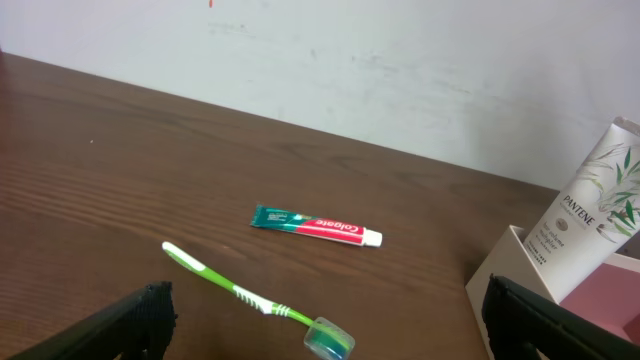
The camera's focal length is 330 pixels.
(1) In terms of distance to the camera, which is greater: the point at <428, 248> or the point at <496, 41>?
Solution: point at <496, 41>
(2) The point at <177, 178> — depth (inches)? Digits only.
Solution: 15.7
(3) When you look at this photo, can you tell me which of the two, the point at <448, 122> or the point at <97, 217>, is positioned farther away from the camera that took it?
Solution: point at <448, 122>
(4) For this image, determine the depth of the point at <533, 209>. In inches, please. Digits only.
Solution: 22.0
